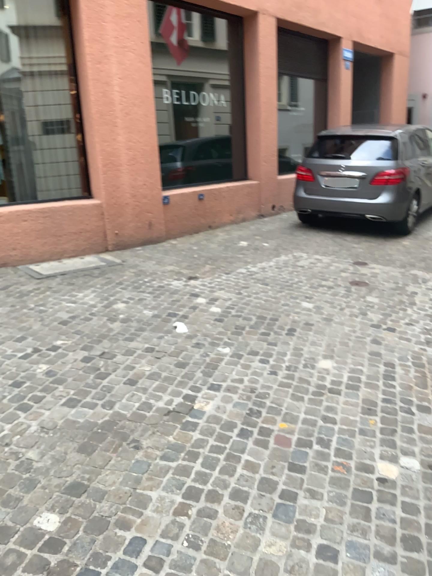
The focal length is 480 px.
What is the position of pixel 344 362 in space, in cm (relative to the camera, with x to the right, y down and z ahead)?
(92, 57, 342)

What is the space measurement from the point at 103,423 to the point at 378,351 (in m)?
2.10

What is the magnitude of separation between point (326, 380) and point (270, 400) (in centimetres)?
47

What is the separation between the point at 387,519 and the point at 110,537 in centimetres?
116

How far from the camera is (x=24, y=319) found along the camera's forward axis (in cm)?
391

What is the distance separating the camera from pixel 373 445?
8.27 ft

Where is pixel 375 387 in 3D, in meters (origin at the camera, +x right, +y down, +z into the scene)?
(1.03, 0.68, 3.10)

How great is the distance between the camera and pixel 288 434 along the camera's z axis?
2.59 meters

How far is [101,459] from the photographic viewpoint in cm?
233

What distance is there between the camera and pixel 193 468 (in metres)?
2.31

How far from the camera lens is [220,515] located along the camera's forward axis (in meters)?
2.03

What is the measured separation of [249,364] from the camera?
3.34 m

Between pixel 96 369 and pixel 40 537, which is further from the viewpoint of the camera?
pixel 96 369

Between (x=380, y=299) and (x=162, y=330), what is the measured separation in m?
2.23

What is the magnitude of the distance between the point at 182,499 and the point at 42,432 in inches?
34.3

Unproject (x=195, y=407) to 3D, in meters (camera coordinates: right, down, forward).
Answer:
(-0.11, 0.73, 2.81)

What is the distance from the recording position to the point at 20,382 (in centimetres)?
297

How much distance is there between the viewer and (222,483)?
2.21 meters

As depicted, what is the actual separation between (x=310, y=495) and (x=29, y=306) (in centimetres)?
296
